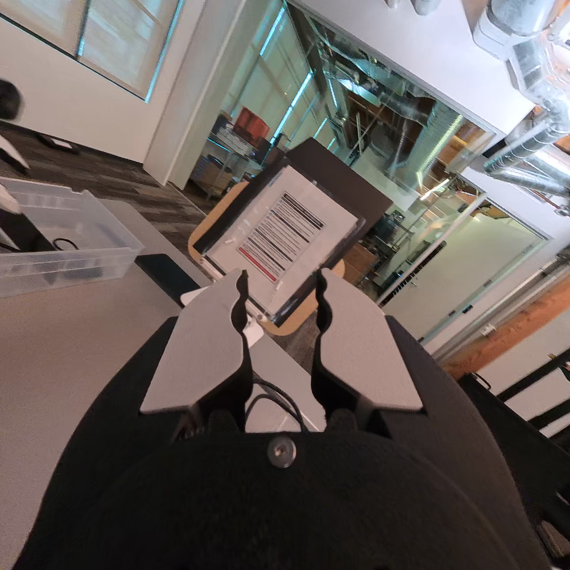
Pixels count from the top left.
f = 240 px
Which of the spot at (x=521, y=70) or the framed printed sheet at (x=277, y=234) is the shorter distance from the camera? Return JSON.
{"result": "framed printed sheet at (x=277, y=234)"}
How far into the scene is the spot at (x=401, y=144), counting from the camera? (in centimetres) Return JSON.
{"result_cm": 481.9}
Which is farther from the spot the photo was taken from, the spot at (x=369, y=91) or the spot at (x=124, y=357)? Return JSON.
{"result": "spot at (x=369, y=91)"}
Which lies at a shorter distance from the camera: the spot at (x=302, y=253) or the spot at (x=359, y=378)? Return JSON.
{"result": "spot at (x=359, y=378)"}
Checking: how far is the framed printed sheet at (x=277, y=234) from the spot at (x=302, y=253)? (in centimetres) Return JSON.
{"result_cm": 7.3}
